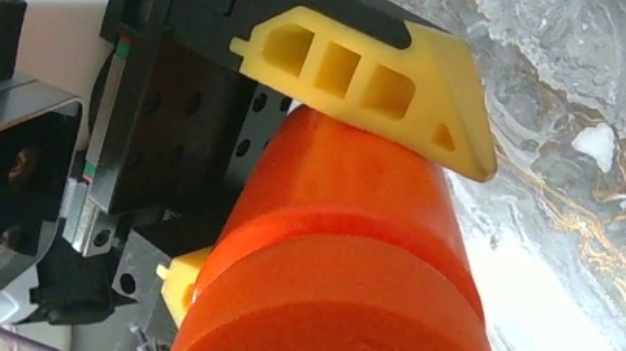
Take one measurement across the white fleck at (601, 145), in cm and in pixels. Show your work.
Real size ≈ 1.8 cm
Edge pixels: (582, 130), (614, 155)
Size in pixels = √((614 - 582)² + (155 - 130)²) = 41 px
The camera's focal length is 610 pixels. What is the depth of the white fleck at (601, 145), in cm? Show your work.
Depth = focal length · real size / size in pixels = 610 · 1.8 / 41 = 26.8 cm
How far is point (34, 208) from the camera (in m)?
0.127
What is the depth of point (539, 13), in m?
0.292
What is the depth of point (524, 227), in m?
0.302
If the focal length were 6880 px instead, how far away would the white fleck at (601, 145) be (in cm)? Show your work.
Depth = focal length · real size / size in pixels = 6880 · 1.8 / 41 = 302.0 cm
